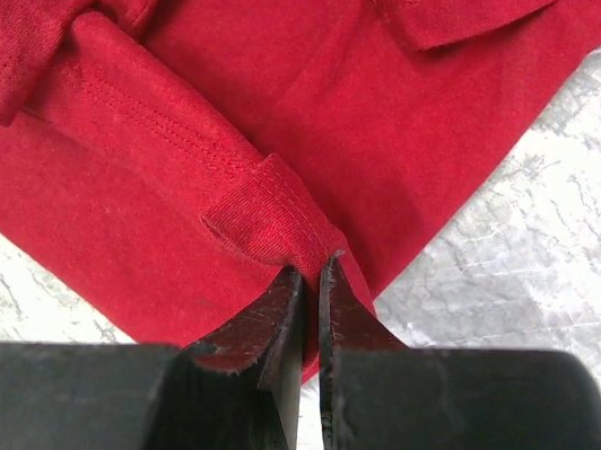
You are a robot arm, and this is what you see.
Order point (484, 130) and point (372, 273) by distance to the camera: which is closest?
point (484, 130)
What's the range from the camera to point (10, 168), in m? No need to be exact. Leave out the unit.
0.21
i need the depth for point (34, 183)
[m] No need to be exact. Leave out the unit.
0.21
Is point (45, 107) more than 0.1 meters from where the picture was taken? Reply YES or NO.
YES.
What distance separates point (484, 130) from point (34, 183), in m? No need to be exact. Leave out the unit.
0.20
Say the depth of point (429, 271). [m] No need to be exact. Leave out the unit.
0.21
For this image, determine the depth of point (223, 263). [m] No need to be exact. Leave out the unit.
0.20
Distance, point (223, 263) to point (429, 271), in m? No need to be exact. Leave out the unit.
0.10
